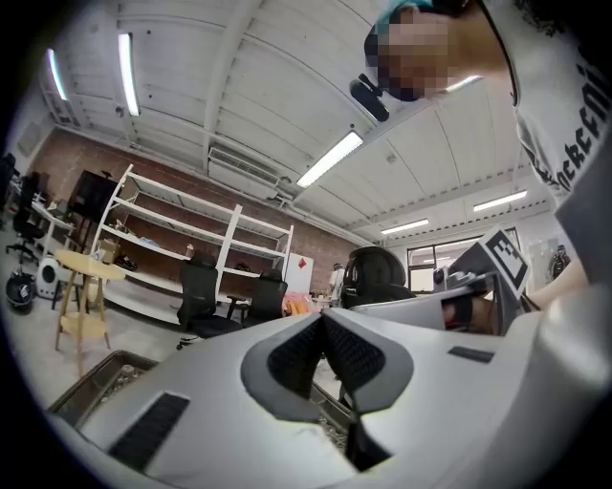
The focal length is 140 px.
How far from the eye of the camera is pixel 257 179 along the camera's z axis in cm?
213.3

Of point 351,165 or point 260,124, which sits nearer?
point 260,124

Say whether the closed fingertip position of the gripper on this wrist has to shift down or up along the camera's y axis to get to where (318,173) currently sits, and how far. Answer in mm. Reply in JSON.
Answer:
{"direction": "up", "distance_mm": 973}

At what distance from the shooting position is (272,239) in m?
2.687

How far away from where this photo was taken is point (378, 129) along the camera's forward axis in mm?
1312

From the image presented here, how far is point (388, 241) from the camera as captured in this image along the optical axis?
426.5 cm

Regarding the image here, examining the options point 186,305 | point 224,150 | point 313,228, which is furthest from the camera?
point 313,228

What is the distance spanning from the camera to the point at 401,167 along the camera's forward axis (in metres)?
1.835

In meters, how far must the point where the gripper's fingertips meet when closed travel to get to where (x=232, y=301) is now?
1.600

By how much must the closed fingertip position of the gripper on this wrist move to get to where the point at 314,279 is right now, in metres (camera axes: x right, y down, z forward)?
(0.001, 0.744, 2.893)

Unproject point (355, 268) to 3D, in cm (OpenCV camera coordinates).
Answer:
(15.6, 10.2, 52.8)

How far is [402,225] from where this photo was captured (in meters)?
2.827

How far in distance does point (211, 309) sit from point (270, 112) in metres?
2.318

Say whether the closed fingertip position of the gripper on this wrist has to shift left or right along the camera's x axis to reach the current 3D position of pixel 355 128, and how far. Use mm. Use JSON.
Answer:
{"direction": "right", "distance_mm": 487}

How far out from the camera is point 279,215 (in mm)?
2899

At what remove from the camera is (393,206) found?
9.192ft

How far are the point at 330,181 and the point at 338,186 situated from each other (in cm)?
18.0

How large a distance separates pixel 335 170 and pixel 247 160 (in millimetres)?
1377

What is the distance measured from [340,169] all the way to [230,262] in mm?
2308

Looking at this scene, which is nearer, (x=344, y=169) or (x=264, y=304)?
(x=264, y=304)

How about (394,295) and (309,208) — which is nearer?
(394,295)

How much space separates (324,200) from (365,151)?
1460mm

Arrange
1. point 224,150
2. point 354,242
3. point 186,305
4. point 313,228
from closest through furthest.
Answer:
1. point 186,305
2. point 224,150
3. point 313,228
4. point 354,242

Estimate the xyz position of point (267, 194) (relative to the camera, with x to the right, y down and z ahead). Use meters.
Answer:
(-0.839, -0.863, 2.468)

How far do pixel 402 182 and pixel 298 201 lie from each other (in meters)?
2.105

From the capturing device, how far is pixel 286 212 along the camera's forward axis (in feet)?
9.388

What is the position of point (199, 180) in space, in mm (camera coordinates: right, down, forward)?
(-2029, -1086, 2054)
